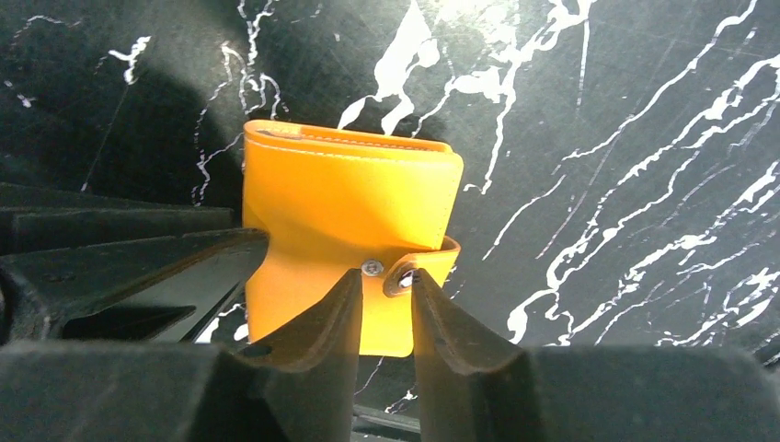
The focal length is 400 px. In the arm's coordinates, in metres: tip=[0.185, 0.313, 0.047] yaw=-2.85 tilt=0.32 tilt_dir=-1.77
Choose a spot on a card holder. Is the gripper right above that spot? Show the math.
Card holder: at (350, 191)
Going straight down, the gripper lands at: (382, 261)
Gap right in the image ≈ -0.011 m
Gap up in the image ≈ 0.033 m
Image right, in the arm's axes = (cos(yaw), sin(yaw)) = (cos(-2.85), sin(-2.85)) = (-0.958, -0.287)
Image up, in the arm's axes = (-sin(yaw), cos(yaw)) = (0.287, -0.958)
Move = gap right × image right + gap up × image up = -0.011 × (-0.958, -0.287) + 0.033 × (0.287, -0.958) = (0.020, -0.028) m
Target = tip + move = (0.185, 0.313) + (0.020, -0.028) = (0.205, 0.285) m
Distance to move = √(0.020² + (-0.028)²) = 0.034 m
Lined up (within 0.02 m)? 0.034 ≥ 0.02, so no
